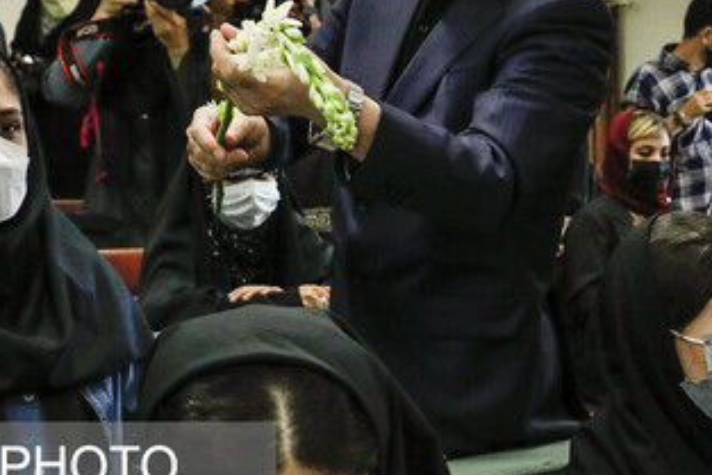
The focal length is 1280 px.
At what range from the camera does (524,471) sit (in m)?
1.75

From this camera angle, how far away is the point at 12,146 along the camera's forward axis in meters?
1.88

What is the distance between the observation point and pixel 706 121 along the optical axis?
5.22 meters

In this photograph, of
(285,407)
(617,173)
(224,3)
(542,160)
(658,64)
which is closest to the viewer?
(285,407)

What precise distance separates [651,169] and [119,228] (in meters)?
1.69

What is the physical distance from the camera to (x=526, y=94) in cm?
174

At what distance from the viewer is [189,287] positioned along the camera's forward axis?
2.92 metres

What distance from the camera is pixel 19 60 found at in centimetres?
409

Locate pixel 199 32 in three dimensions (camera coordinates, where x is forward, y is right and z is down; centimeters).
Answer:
(327, -39, -52)

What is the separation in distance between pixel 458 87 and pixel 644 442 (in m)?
0.56

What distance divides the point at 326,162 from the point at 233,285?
347 mm

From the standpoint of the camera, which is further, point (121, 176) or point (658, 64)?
point (658, 64)

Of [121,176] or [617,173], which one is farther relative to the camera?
[617,173]

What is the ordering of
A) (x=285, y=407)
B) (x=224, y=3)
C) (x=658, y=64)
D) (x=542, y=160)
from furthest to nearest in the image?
1. (x=658, y=64)
2. (x=224, y=3)
3. (x=542, y=160)
4. (x=285, y=407)

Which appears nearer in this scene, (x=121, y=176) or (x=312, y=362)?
(x=312, y=362)

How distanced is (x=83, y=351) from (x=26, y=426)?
0.43ft

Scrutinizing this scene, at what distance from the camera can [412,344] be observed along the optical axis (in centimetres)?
186

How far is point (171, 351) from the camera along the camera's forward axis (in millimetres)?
1315

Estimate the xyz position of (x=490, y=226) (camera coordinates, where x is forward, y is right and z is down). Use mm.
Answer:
(1695, 178, -15)

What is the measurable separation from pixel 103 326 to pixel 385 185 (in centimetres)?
60

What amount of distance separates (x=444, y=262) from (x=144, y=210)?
5.89 feet

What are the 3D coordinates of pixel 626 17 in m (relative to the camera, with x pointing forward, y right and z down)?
(9.60, 2.06, -1.69)

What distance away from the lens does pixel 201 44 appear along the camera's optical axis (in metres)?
3.26
